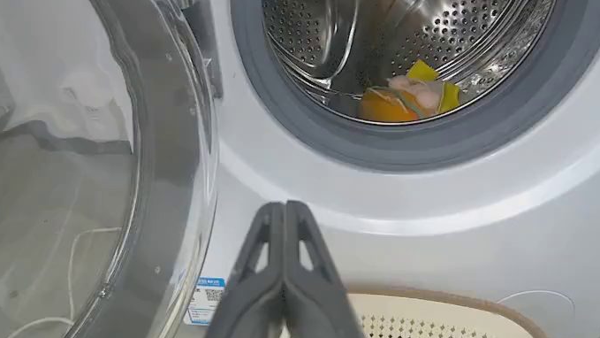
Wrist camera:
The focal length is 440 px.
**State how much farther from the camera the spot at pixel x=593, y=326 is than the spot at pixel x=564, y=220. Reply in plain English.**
The spot at pixel x=593, y=326 sits 4 inches further back.

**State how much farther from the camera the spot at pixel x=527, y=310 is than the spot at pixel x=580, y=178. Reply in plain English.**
The spot at pixel x=527, y=310 sits 5 inches further back.

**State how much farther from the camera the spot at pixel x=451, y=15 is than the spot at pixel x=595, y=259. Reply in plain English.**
The spot at pixel x=451, y=15 sits 9 inches further back.

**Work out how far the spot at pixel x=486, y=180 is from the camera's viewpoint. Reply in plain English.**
19 inches, roughly.

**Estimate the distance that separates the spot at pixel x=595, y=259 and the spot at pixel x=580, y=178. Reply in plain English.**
Best guess: 5 inches.

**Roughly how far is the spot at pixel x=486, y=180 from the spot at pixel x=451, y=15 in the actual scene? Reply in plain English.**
My estimate is 15 inches.

